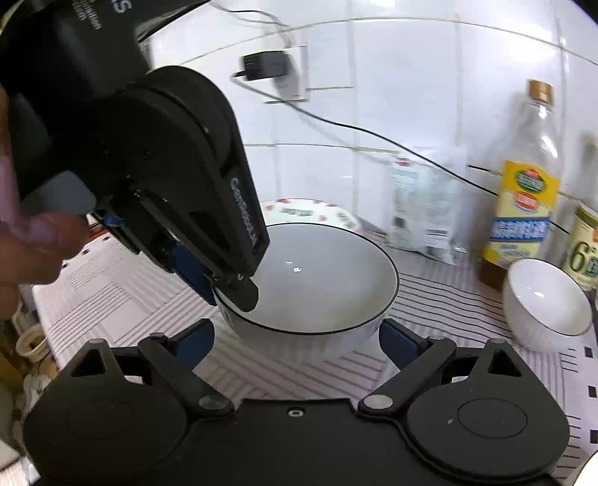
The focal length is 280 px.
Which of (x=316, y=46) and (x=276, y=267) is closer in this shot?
(x=276, y=267)

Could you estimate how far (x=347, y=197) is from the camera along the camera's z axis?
0.431 meters

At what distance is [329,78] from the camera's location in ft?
1.121

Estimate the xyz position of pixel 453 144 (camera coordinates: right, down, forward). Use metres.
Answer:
(0.210, -0.154, 0.304)

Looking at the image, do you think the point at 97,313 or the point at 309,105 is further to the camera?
the point at 309,105

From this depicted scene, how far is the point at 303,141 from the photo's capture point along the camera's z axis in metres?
0.420

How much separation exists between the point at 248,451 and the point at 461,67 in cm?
40.7

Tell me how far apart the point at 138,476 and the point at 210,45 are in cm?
59.0

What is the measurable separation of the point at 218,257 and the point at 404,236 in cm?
30.6

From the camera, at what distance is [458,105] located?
0.273 meters

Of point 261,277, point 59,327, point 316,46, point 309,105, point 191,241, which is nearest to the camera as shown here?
point 191,241

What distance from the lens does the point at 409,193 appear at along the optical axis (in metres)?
0.331

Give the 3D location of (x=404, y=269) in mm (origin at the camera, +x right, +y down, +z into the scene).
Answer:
(139, 10, 340)

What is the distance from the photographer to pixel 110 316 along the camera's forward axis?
28.9 cm

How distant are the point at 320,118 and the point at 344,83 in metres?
0.068

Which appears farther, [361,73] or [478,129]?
[361,73]

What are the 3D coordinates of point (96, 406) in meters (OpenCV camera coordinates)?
(-0.046, 0.034, 0.046)

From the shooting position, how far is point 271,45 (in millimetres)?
348

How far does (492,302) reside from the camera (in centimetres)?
27.2

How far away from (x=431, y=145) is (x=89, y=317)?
19.81 inches

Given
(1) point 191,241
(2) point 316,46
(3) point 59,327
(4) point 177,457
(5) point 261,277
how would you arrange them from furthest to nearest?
1. (2) point 316,46
2. (3) point 59,327
3. (5) point 261,277
4. (1) point 191,241
5. (4) point 177,457

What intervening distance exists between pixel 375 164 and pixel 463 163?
0.131 metres

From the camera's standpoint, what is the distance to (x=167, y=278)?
35.2cm
